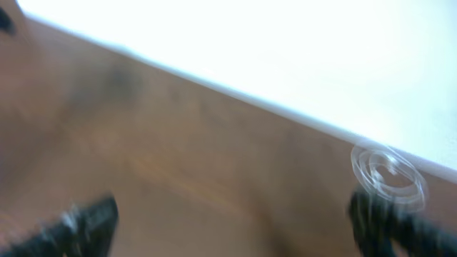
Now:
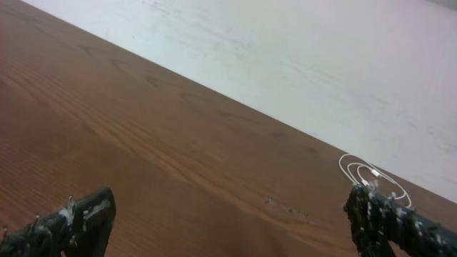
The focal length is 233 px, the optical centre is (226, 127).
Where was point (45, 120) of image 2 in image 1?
[98, 158]
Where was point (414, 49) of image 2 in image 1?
[438, 40]
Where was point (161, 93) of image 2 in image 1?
[182, 105]
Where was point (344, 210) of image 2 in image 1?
[342, 209]
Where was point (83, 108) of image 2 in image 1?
[122, 140]
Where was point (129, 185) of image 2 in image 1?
[162, 209]
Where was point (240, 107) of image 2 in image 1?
[256, 103]
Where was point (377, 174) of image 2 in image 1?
[393, 159]
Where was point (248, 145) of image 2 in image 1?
[260, 151]
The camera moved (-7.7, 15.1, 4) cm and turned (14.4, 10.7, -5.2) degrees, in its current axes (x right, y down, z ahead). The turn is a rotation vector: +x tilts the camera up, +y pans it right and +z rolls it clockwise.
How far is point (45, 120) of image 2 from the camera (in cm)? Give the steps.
Match in image 1: (98, 158)
Lens distortion: small
Without the rotation = (98, 158) rotated by (-14.4, -10.7, 5.2) degrees = (16, 213)
Disparity in y = 213 - 120 = 93 px
Pixels from centre = 213 - 127 = 86 px
Depth = (focal length * move down - pixels from centre * move ahead) / disparity = (233 * 15.1 - 86 * 4) / 93 = (3518.3 - 344) / 93 = 3174.3 / 93 = 34.1 cm
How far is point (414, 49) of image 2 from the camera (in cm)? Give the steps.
Match in image 1: (438, 40)
Lens distortion: small
Without the rotation = (438, 40) rotated by (-14.4, -10.7, 5.2) degrees = (365, 123)
Disparity in y = 123 - 49 = 74 px
Pixels from centre = 123 - 127 = -4 px
Depth = (focal length * move down - pixels from centre * move ahead) / disparity = (233 * 15.1 - (-4) * 4) / 74 = (3518.3 - (-16)) / 74 = 3534.3 / 74 = 47.8 cm
